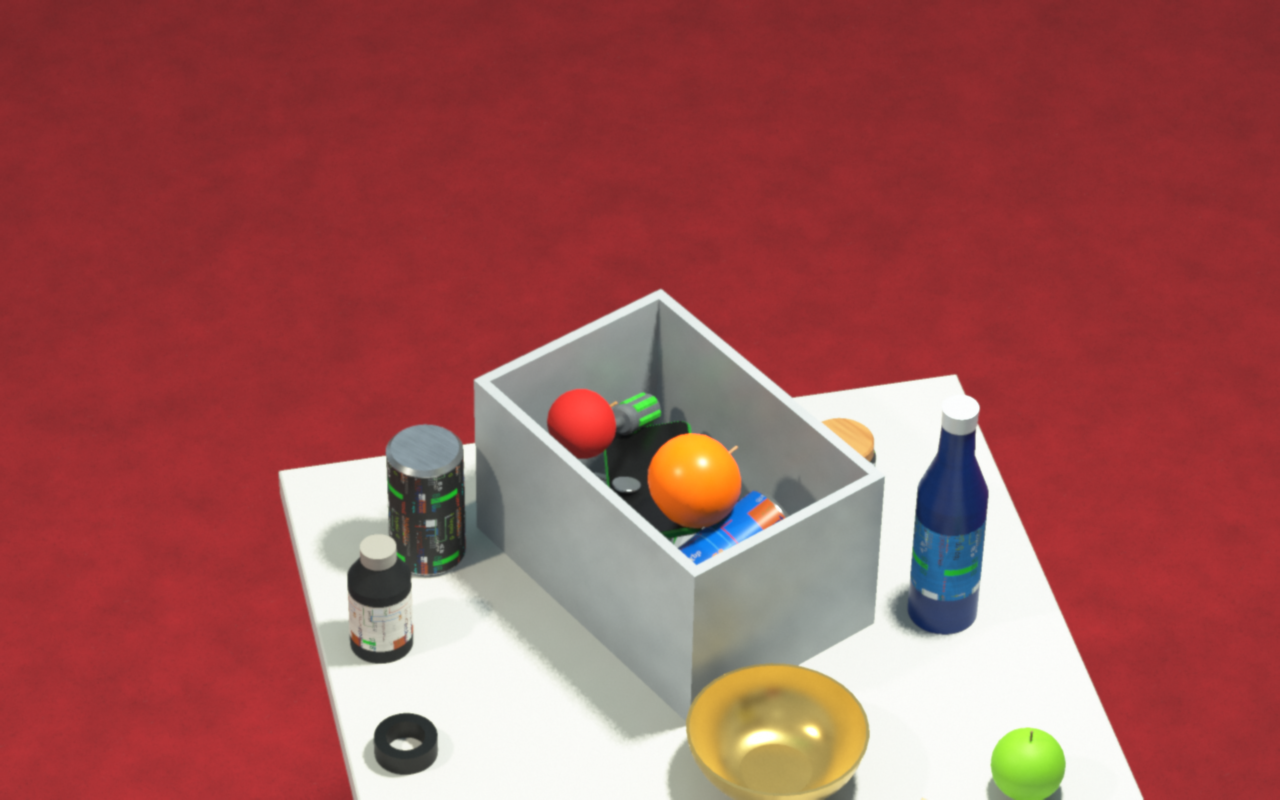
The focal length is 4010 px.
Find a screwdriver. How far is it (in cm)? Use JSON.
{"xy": [636, 413], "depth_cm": 345.3}
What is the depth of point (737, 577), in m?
3.24
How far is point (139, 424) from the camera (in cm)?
450.9
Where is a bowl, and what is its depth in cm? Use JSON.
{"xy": [777, 733], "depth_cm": 330.0}
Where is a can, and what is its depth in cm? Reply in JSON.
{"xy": [426, 498], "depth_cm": 337.9}
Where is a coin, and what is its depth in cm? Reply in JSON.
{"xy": [626, 484], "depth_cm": 339.6}
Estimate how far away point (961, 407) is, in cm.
326.8
